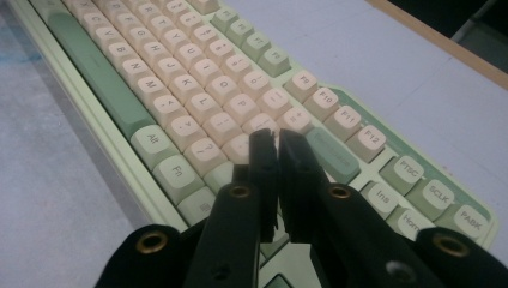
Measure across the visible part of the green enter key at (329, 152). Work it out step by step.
Real size ≈ 3.6 cm
Edges: (309, 132), (354, 177)
Apparent size = √((354 − 309)² + (177 − 132)²) = 64 px
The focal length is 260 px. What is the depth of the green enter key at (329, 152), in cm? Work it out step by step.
Depth = focal length × real size ÷ apparent size = 260 × 3.6 ÷ 64 = 14.6 cm
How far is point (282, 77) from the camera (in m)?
0.18
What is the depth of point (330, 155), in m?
0.15
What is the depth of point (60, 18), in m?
0.18
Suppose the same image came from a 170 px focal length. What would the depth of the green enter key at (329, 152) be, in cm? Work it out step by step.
Depth = focal length × real size ÷ apparent size = 170 × 3.6 ÷ 64 = 9.6 cm
